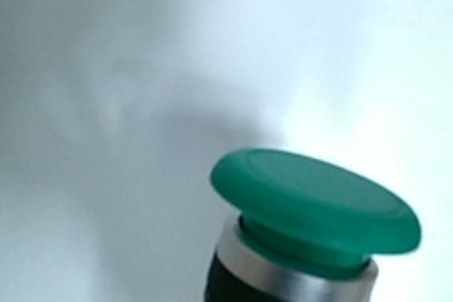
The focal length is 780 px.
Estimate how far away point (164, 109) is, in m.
0.27
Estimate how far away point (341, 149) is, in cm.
27.4
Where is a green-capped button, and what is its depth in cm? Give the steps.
Position in the image: (319, 218)
Endpoints: (212, 183), (411, 249)
Size in pixels = sqrt((411 - 212)^2 + (249 - 183)^2) = 210 px
True size ≈ 3.9 cm
Distance from the camera = focal length * true size / size in pixels = 780 * 3.9 / 210 = 14.5 cm
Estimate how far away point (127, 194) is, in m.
0.27
